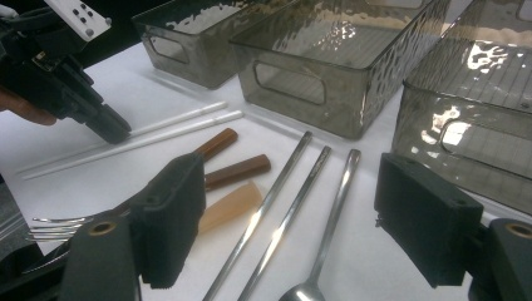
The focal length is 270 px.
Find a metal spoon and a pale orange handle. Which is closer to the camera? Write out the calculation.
Metal spoon: pixel (329, 231), depth ≈ 19.5 cm
Pale orange handle: pixel (228, 207), depth ≈ 21.8 cm
Depths: 19.5 < 21.8
Closer to the camera: metal spoon
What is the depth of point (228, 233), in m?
0.211
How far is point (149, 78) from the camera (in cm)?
41.9
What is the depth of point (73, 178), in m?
0.282
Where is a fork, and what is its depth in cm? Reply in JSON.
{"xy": [50, 228], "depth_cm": 24.0}
